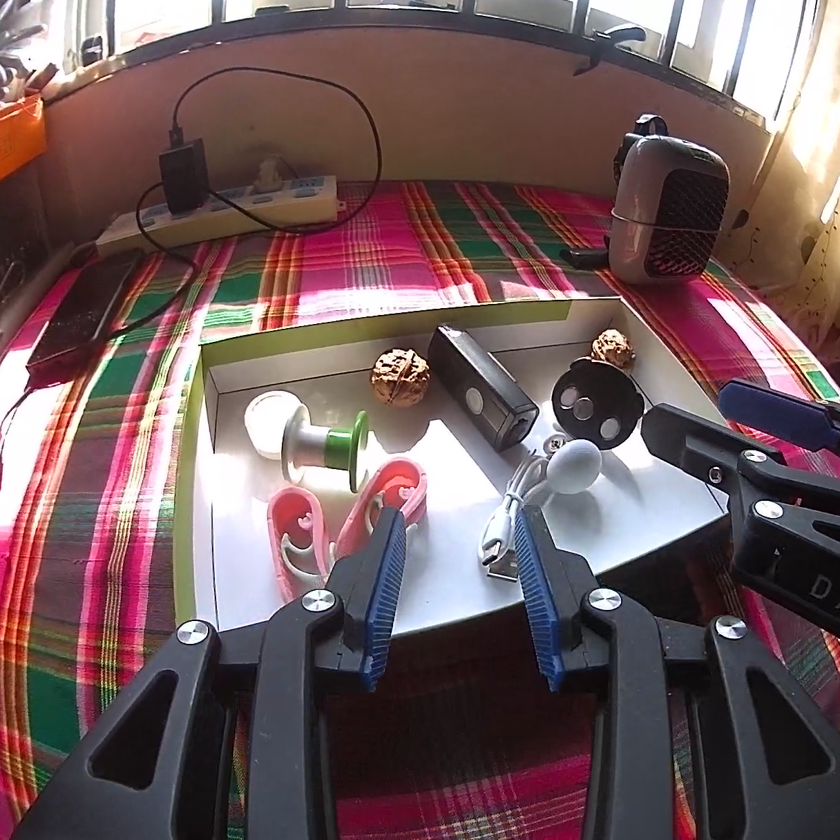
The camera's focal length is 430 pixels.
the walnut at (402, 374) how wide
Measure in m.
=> approximately 0.027 metres
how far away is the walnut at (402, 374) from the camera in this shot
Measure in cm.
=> approximately 19.3 centimetres
